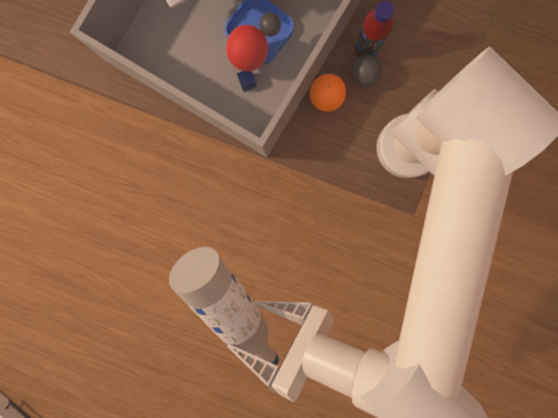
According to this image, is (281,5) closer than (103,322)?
Yes

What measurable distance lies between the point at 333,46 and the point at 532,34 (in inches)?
44.50

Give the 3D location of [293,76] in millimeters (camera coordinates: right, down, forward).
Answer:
(30, -274, 743)

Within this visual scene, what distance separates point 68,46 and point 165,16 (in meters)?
0.22

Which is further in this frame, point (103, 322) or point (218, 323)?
point (103, 322)

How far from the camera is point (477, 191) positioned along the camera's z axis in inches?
14.14

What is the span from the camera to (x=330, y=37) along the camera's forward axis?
0.65 m

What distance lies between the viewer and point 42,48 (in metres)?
0.77

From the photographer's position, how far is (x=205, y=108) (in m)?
0.63

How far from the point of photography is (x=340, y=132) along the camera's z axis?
0.74m

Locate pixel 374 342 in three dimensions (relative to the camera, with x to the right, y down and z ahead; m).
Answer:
(0.371, 0.521, 1.404)

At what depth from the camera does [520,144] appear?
34.2 centimetres

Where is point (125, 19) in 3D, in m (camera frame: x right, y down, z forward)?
(-0.312, -0.385, 0.732)

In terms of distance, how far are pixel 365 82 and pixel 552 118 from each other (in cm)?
40.0

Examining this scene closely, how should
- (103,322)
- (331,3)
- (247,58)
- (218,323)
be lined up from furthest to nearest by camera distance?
1. (103,322)
2. (331,3)
3. (247,58)
4. (218,323)

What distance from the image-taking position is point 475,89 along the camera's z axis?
0.34 metres

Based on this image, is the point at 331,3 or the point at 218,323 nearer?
the point at 218,323

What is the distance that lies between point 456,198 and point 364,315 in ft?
3.71

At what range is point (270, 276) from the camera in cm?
141.9

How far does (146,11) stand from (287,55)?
1.013 feet

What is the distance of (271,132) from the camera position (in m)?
0.63

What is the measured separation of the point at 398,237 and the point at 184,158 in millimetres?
899

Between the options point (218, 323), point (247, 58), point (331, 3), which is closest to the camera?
point (218, 323)
